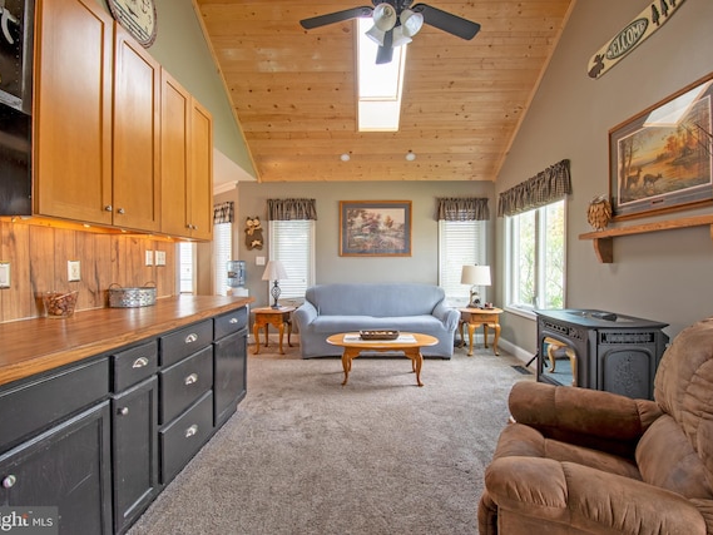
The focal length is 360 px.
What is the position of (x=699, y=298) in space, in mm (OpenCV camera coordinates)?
(2023, 184, 2035)

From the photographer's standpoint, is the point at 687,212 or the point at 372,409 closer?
the point at 687,212

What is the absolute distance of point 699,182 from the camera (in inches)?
78.9

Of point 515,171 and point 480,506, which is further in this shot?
point 515,171

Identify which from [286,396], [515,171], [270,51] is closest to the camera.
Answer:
[286,396]

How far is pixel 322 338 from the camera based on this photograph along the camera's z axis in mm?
4688

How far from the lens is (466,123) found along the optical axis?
465 centimetres

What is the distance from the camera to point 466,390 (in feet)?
11.3

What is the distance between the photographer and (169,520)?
1753mm

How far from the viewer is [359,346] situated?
3.59 metres

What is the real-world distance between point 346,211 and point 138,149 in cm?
363

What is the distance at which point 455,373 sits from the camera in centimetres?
396

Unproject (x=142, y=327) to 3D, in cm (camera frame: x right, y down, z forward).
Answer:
(-97, 27, 168)

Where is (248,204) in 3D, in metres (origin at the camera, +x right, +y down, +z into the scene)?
(-1.68, -0.98, 5.76)

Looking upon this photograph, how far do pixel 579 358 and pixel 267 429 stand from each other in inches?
86.9

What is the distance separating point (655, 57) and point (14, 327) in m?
3.98

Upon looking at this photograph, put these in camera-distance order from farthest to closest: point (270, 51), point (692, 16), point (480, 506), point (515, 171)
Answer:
point (515, 171) > point (270, 51) > point (692, 16) > point (480, 506)

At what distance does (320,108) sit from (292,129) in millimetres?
512

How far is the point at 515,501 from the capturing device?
3.26 feet

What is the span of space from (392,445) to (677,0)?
3.37m

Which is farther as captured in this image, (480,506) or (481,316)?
(481,316)

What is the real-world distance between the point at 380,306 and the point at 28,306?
399 cm

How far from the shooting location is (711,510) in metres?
0.89
